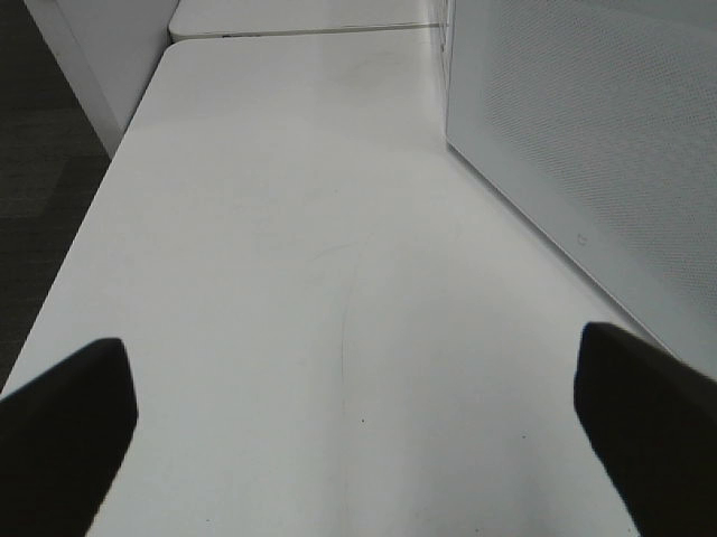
**Question:** Tell me if the white dotted microwave panel at (x=594, y=147) is nearer to the camera than 100 mm.
**Answer:** no

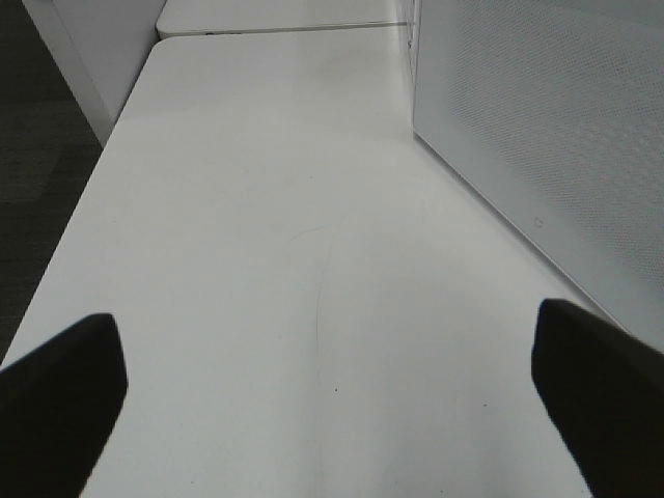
**Question:** Tell me if the spot at pixel (x=632, y=226) is nearer to the camera than 140 mm.
**Answer:** no

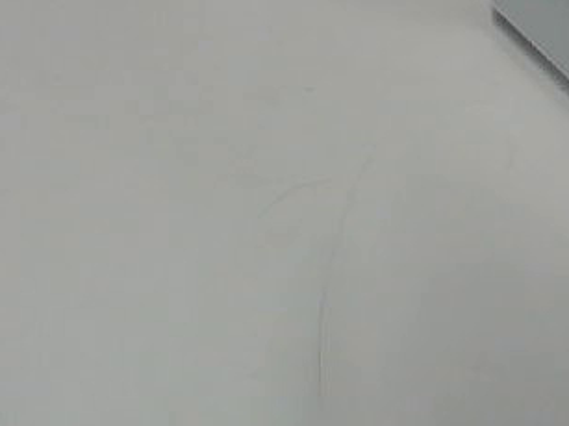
**Question:** Tell me if the bare white table at (x=219, y=239) is nearer to the camera than 1000 mm.
**Answer:** yes

